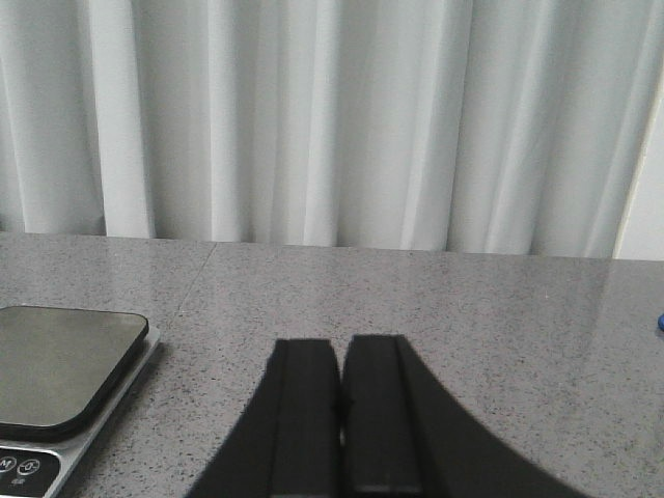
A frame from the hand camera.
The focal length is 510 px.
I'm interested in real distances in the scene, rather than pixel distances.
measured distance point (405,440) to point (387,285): 53.5 centimetres
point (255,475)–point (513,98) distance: 68.5 centimetres
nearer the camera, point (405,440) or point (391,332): point (405,440)
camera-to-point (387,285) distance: 61.0 centimetres
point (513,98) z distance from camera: 67.0 centimetres
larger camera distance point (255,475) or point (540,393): point (540,393)
